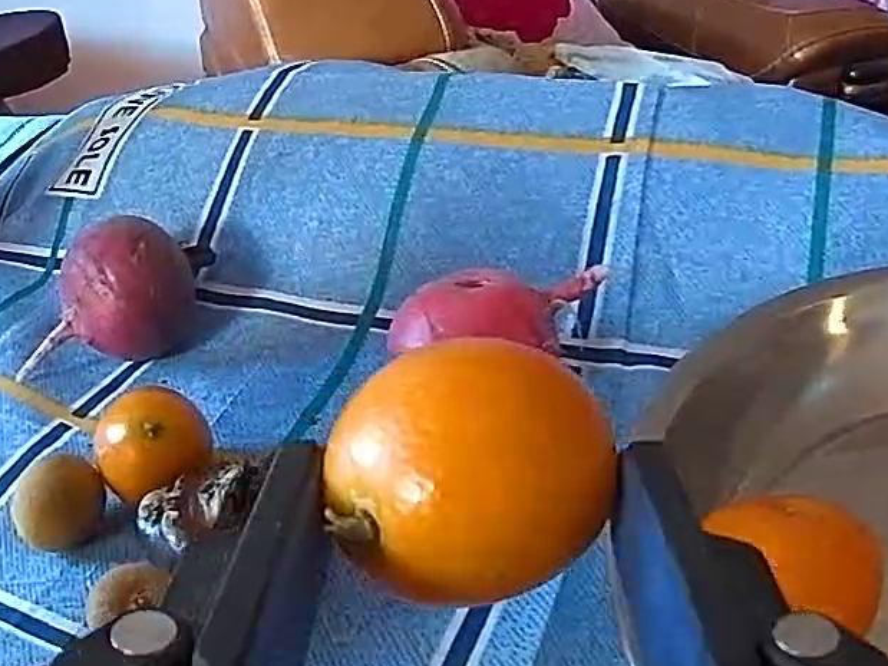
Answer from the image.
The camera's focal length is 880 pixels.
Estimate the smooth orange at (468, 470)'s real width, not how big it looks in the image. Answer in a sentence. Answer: It's about 4 centimeters across.
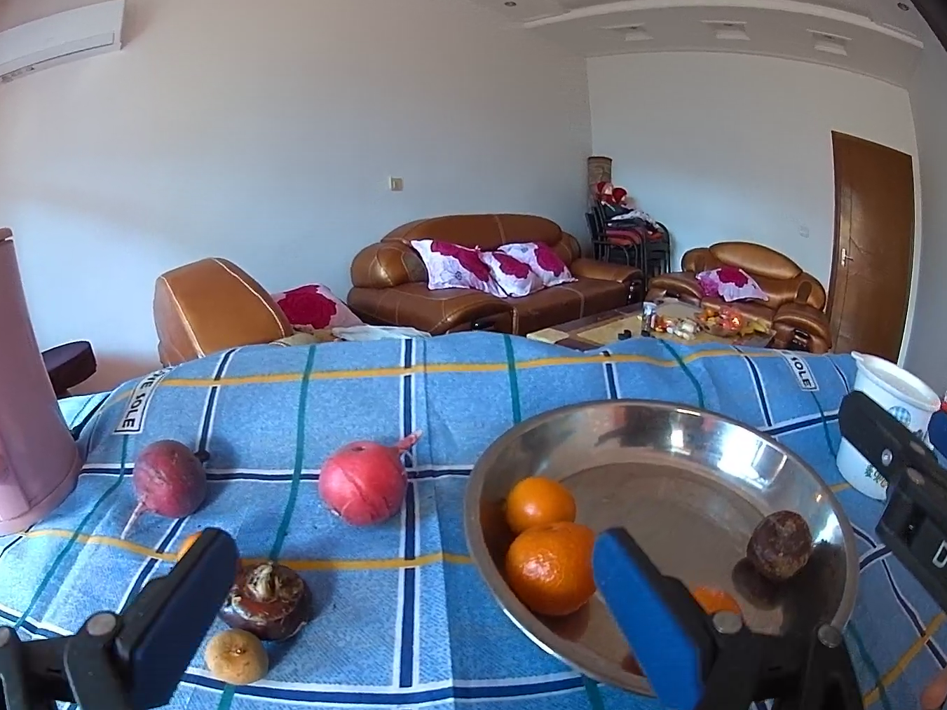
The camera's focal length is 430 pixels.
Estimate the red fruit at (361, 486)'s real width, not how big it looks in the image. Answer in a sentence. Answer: It's about 5 centimeters across.
